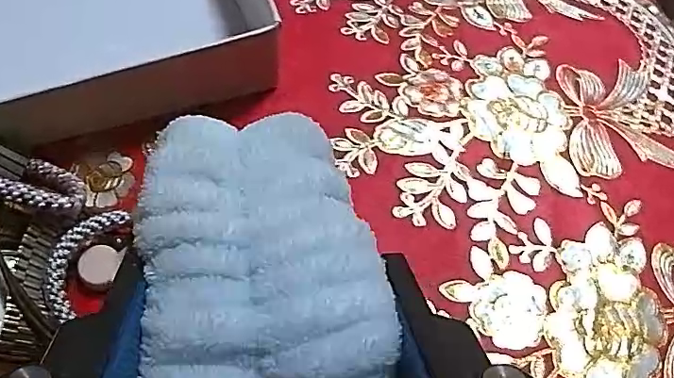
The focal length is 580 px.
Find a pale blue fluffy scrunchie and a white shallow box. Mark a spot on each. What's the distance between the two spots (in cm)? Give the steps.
Pale blue fluffy scrunchie: at (273, 331), depth ≈ 9.4 cm
White shallow box: at (42, 11), depth ≈ 30.0 cm
Gap in the image plane ≈ 15.3 cm
Depth gap = 30.0 - 9.4 = 20.6 cm
Distance = √(gap in the image plane² + depth gap²) = √(15.3² + 20.6²) = 25.7 cm
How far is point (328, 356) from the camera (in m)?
0.09
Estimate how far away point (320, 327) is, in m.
0.09
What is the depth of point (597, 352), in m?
0.16
